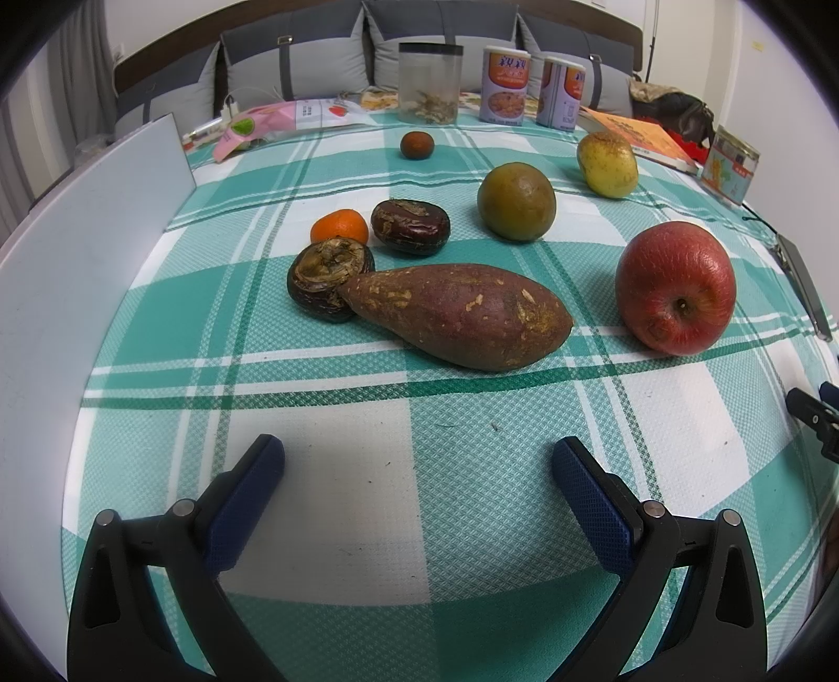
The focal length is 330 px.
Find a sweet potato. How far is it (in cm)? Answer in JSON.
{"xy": [487, 318], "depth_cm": 10.6}
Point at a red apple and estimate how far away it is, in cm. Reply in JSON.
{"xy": [674, 278], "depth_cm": 10.3}
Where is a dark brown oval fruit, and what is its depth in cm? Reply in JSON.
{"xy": [418, 228], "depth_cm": 16.0}
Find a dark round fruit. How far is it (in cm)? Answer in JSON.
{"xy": [418, 145], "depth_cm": 25.1}
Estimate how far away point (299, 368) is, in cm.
13.3
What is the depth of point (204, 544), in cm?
5.4
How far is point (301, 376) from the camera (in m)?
0.13
